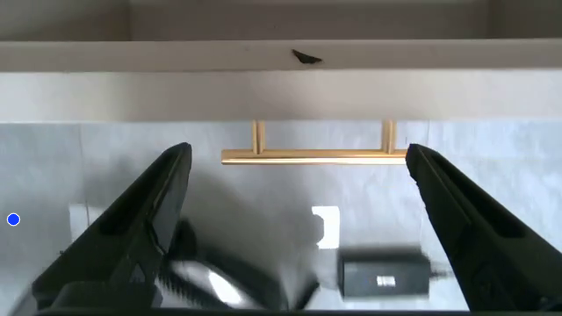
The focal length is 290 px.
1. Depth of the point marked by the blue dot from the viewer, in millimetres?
approximately 746 mm
